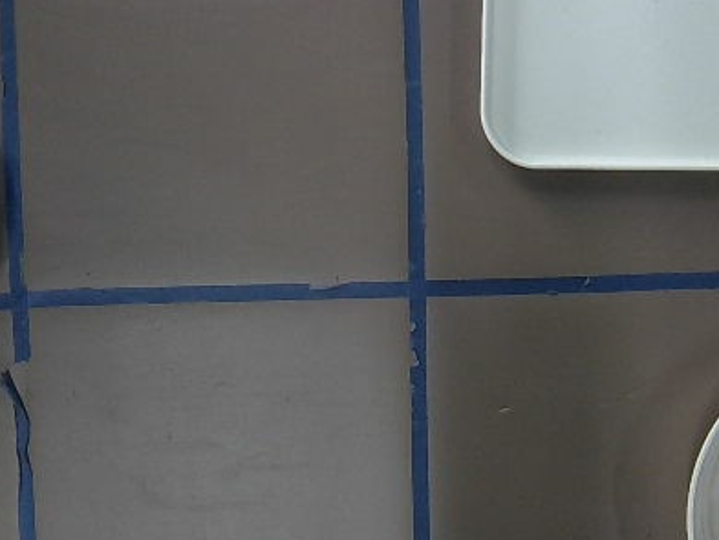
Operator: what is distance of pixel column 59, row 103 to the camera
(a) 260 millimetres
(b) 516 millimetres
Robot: (b)
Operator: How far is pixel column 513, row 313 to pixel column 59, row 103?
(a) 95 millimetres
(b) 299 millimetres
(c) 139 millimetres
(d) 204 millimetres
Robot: (b)
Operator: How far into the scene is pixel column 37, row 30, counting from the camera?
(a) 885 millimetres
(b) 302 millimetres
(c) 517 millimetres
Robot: (c)
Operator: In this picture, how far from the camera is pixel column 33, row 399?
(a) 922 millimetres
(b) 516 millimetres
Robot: (b)
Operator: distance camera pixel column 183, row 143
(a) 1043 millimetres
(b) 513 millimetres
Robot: (b)
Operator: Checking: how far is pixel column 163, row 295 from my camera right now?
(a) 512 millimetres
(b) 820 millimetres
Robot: (a)
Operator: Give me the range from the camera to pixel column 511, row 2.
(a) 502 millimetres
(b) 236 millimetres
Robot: (a)
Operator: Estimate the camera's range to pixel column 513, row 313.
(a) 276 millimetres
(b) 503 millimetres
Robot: (b)
